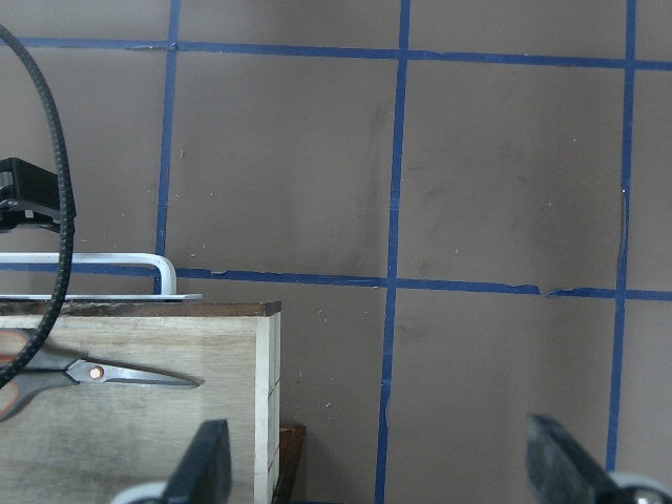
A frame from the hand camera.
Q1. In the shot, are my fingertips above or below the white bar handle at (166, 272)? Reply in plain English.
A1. The fingertips appear below the white bar handle at (166, 272) in the shot.

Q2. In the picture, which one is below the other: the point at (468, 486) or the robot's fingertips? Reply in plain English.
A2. The point at (468, 486) appears below the robot's fingertips in the picture.

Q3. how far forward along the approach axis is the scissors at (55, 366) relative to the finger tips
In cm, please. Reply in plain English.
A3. The remaining forward travel before the fingers are even with the scissors at (55, 366) is 20 centimetres.

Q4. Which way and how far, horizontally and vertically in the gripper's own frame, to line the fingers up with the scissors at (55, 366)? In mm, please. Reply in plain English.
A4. The alignment correction needed for the scissors at (55, 366) in the gripper's frame is 229 millimetres to the left and 50 millimetres down.

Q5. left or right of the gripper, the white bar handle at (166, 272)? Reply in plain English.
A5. The white bar handle at (166, 272) lies to the gripper's left.

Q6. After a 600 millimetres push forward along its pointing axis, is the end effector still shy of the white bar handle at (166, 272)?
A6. No.

